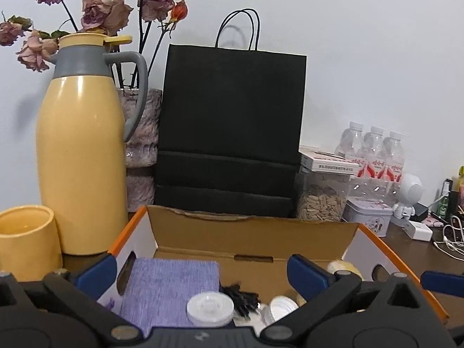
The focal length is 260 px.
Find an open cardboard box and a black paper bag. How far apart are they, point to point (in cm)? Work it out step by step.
Open cardboard box: at (252, 232), depth ≈ 36.3 cm
Black paper bag: at (230, 130), depth ≈ 45.1 cm
Offset across the image ≈ 16.7 cm
Depth offset = 45.1 − 36.3 = 8.8 cm
Total distance = √(offset across the image² + depth offset²) = √(16.7² + 8.8²) = 18.9 cm
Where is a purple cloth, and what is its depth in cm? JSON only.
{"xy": [167, 288], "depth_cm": 24.8}
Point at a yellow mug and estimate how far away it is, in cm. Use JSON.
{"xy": [19, 243], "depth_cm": 23.8}
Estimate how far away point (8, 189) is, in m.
0.638
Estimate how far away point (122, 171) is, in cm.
37.2
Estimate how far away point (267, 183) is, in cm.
46.9
